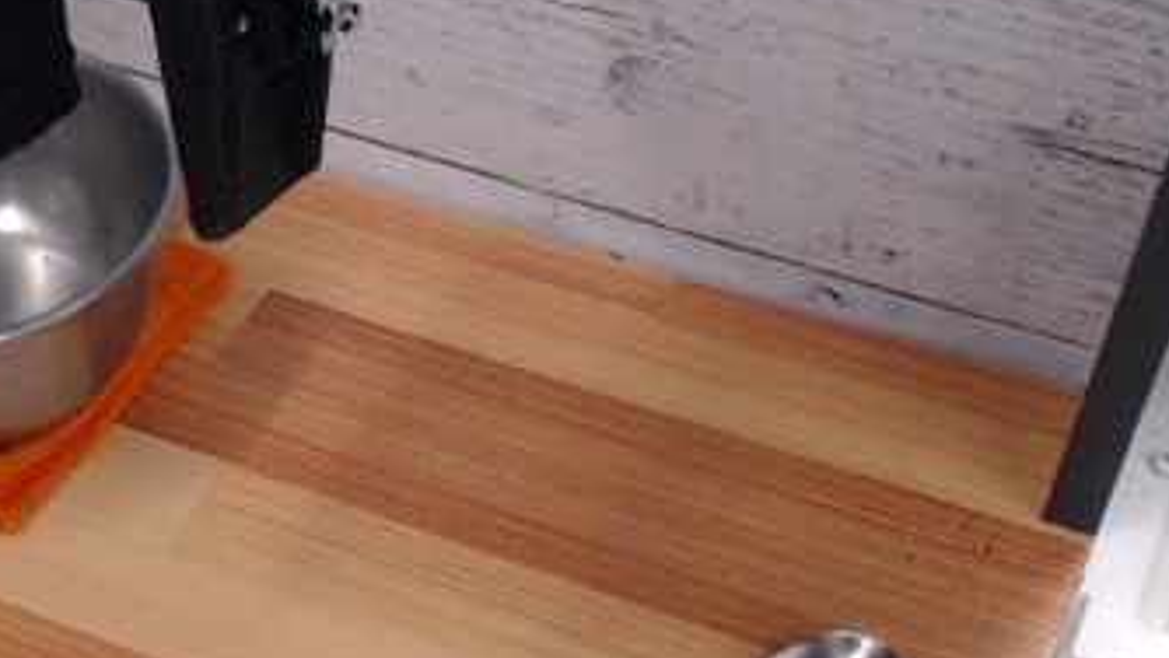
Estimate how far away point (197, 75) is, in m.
0.32
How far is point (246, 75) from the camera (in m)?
0.32
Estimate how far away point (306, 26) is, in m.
0.32
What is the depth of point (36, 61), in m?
0.38
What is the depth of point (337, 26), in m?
0.32
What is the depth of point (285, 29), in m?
0.32
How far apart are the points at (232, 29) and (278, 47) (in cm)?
1.2
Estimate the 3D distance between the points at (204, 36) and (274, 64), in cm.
1.5
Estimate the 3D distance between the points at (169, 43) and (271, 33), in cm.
1.6
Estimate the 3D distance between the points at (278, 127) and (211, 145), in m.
0.02
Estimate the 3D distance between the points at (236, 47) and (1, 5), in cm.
6.8
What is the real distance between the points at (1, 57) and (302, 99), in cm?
5.9
